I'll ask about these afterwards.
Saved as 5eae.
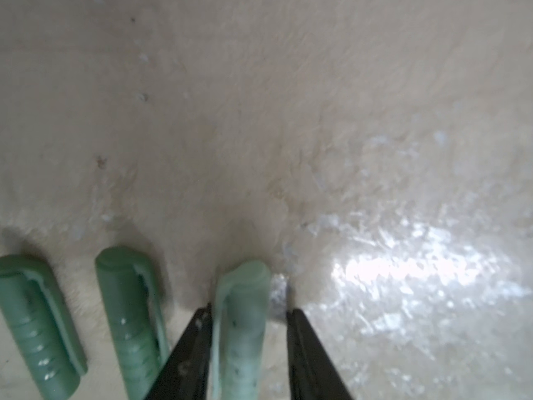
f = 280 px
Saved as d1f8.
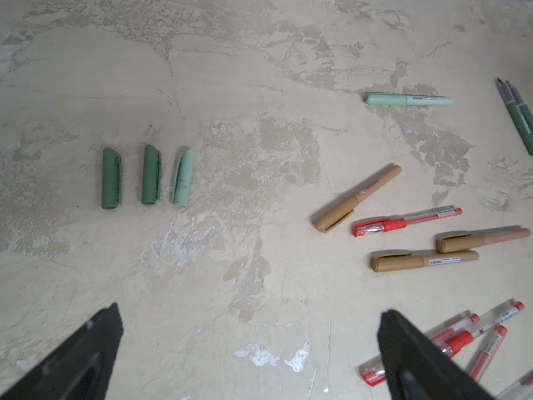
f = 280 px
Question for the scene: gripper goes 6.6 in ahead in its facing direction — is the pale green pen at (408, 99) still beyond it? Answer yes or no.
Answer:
Yes
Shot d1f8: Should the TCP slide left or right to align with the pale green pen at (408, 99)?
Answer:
Right
